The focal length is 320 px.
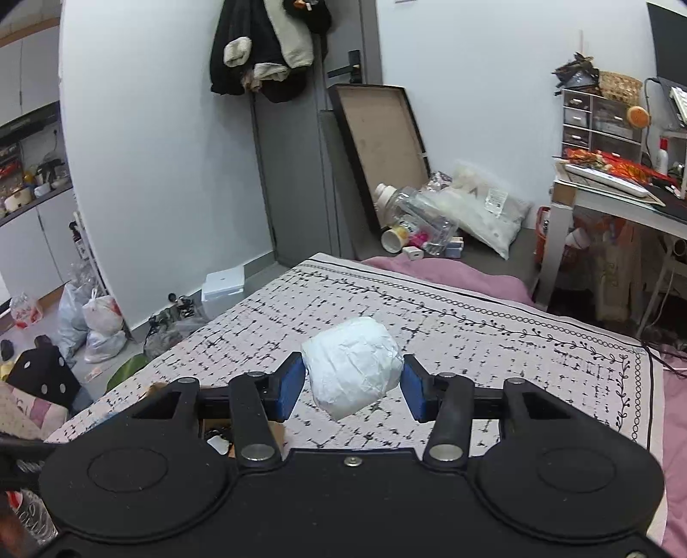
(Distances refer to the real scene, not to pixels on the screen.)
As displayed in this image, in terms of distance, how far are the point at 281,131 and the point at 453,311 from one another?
1.23 meters

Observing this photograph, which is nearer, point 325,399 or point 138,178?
point 325,399

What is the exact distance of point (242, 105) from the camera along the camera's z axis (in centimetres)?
135.3

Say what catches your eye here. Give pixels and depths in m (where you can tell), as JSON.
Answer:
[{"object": "cluttered desk", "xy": [623, 189]}, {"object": "pink sheet", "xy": [451, 275], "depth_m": 0.649}, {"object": "pillow", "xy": [472, 206], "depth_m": 0.835}, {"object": "white black-flecked cover", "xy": [472, 334], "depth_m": 0.469}, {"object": "white box", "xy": [223, 283], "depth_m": 1.365}, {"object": "white crumpled paper-wrapped roll", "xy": [352, 369], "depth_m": 0.123}]

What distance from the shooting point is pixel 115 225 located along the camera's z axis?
1.07 meters

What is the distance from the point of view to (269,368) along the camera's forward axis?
0.46 m

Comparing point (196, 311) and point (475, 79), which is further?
point (196, 311)

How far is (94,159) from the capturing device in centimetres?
91.3

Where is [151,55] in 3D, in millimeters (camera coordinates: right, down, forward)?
(-855, -974, 900)

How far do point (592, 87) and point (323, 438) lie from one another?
0.91 meters

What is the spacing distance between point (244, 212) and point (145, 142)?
64.5 cm

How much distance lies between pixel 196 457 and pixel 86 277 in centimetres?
175.7

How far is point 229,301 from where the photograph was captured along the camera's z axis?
1.33m

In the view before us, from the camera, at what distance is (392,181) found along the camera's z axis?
877 millimetres

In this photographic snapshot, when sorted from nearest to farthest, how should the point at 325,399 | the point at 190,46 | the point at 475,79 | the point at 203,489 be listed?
the point at 203,489 < the point at 325,399 < the point at 475,79 < the point at 190,46

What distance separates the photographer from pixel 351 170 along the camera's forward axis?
2.569 ft

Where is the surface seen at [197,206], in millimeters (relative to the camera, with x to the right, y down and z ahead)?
(-725, -362, 1350)

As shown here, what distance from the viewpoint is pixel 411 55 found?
0.84 meters
